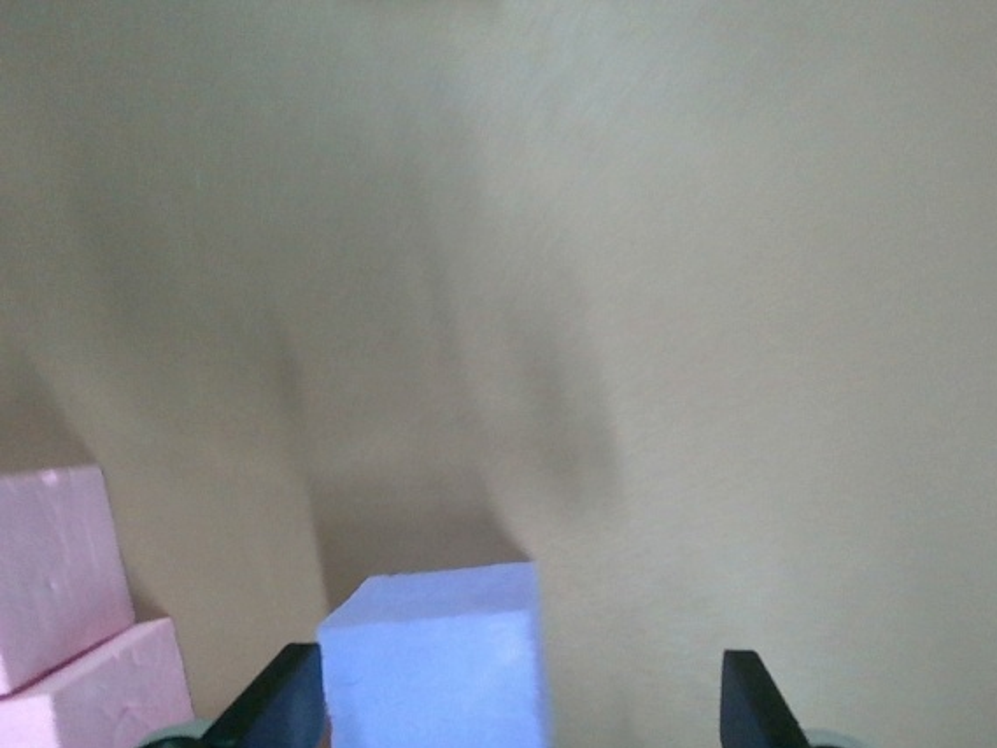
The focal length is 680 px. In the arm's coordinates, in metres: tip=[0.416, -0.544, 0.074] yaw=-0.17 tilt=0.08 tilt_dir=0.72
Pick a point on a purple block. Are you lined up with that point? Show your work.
Purple block: at (437, 694)
Going straight down, the gripper lands at: (523, 684)
Error right in the image: about -0.020 m
Error up in the image: about 0.002 m
Image right, in the arm's axes = (cos(yaw), sin(yaw)) = (cos(-0.17), sin(-0.17)) = (0.986, -0.169)
Image up, in the arm's axes = (-sin(yaw), cos(yaw)) = (0.169, 0.986)
Move = error right * image right + error up * image up = -0.020 * (0.986, -0.169) + 0.002 * (0.169, 0.986) = (-0.019, 0.005) m
New position = tip + move = (0.416, -0.544) + (-0.019, 0.005) = (0.397, -0.539) m
Length of the move = sqrt((-0.019)^2 + 0.005^2) = 0.01965 m
Lined up (within 0.02 m)? 0.01965 < 0.02, so yes
